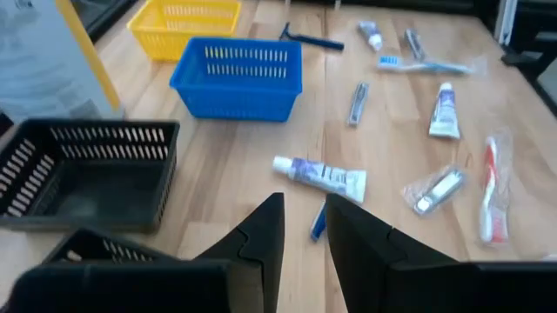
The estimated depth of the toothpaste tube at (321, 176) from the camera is 296 mm.
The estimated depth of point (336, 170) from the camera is 308 mm.
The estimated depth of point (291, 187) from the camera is 307 mm.
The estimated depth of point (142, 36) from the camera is 408 mm.
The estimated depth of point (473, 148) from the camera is 357 mm.
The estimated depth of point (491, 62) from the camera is 491 mm.
